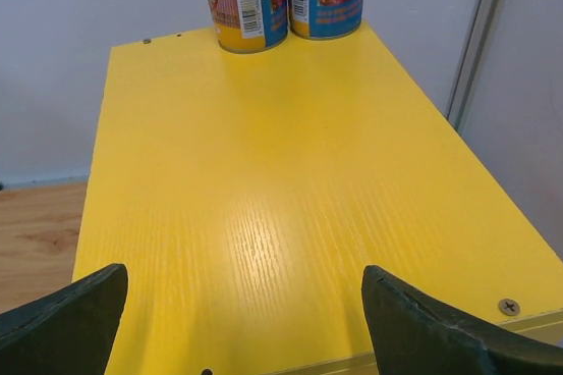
**how far ahead along the gripper direction is the can at (x=247, y=9)
a) 250 millimeters
b) 353 millimeters**
a) 250 millimeters

